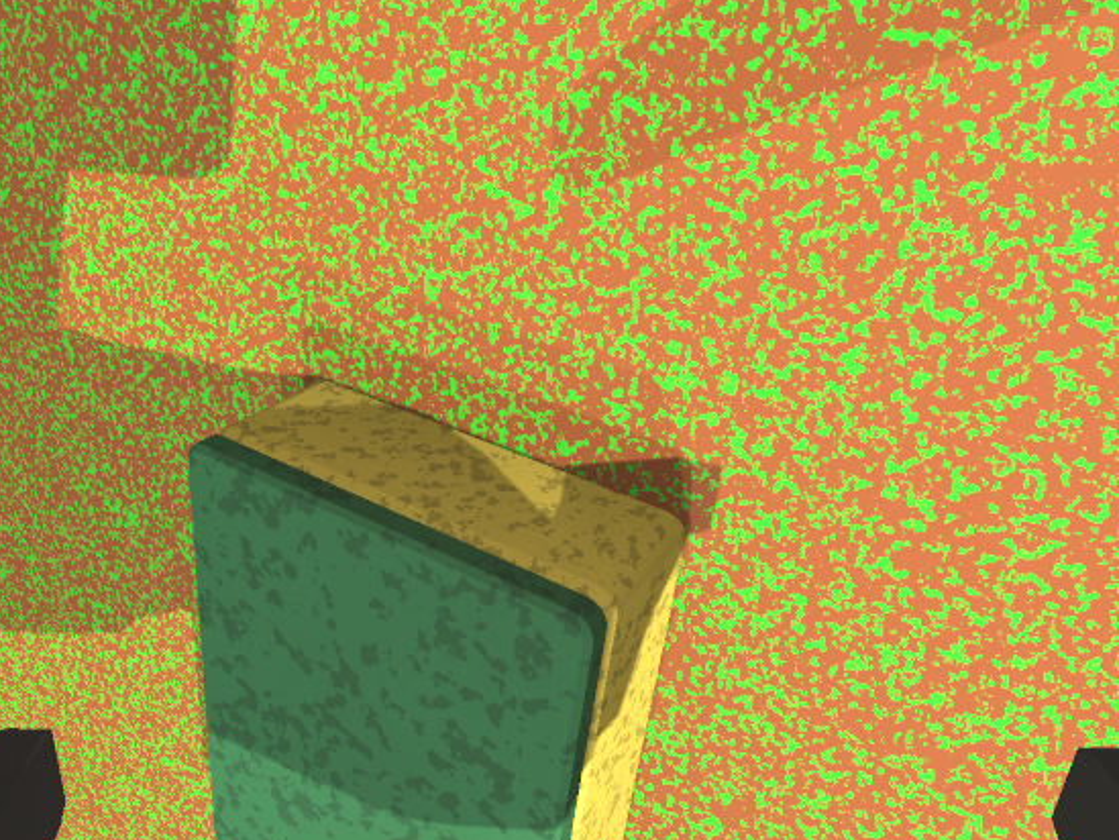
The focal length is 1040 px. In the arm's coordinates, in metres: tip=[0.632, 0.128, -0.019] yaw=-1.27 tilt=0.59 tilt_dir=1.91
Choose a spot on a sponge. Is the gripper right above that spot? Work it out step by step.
Sponge: at (418, 671)
Going straight down, the gripper lands at: (819, 448)
Error right in the image ~ -0.043 m
Error up in the image ~ -0.037 m
Image right, in the arm's axes = (cos(yaw), sin(yaw)) = (cos(-1.27), sin(-1.27)) = (0.296, -0.955)
Image up, in the arm's axes = (-sin(yaw), cos(yaw)) = (0.955, 0.296)
Move = error right * image right + error up * image up = -0.043 * (0.296, -0.955) + (-0.037) * (0.955, 0.296) = (-0.048, 0.030) m
New position = tip + move = (0.632, 0.128) + (-0.048, 0.030) = (0.584, 0.158) m
Length of the move = sqrt((-0.048)**2 + 0.030**2) = 0.057 m
Lined up (within 0.02 m)? 0.057 >= 0.02, so no
